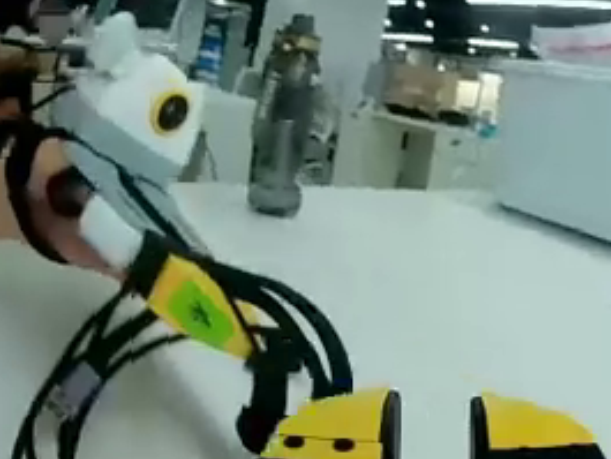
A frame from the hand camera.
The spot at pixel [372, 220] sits 26.5 inches from the camera.
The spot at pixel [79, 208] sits 9.3 inches from the camera.
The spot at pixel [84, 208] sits 9.1 inches from the camera.
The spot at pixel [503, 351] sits 13.3 inches from the camera.
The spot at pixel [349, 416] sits 3.8 inches from the camera.
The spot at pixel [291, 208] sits 24.6 inches from the camera.
